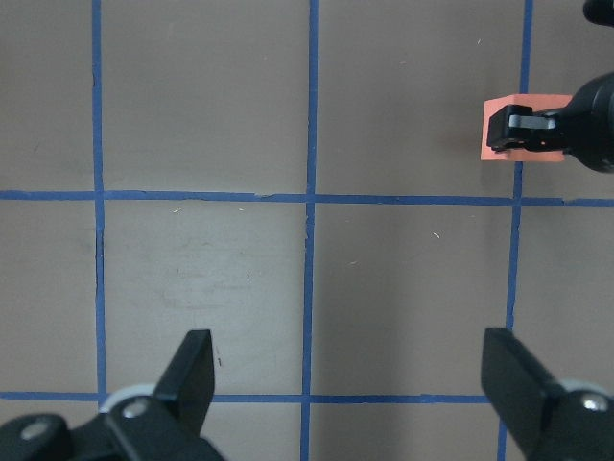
Tell me the horizontal and vertical moves to align the end effector with the orange block at (542,101). Roughly is fine.
Answer:
205 mm to the right, 103 mm up.
How far should I advance the hand so its fingertips are level with the orange block at (542,101)? Roughly is fine.
Answer:
313 mm.
